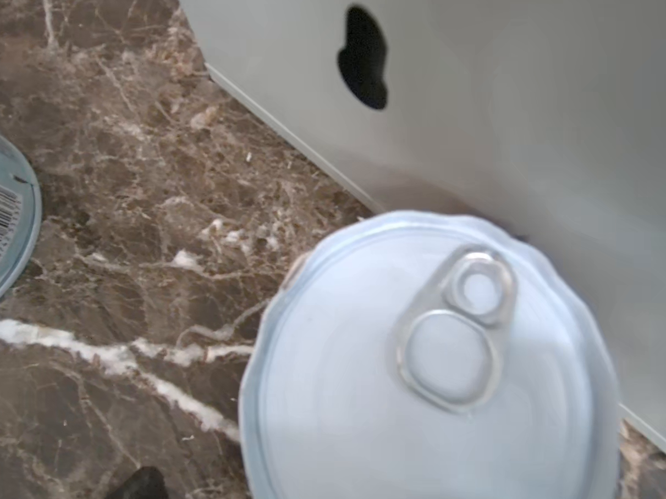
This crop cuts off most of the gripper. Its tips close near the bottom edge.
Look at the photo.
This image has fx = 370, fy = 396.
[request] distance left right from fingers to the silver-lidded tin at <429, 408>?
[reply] 0.7 inches to the right.
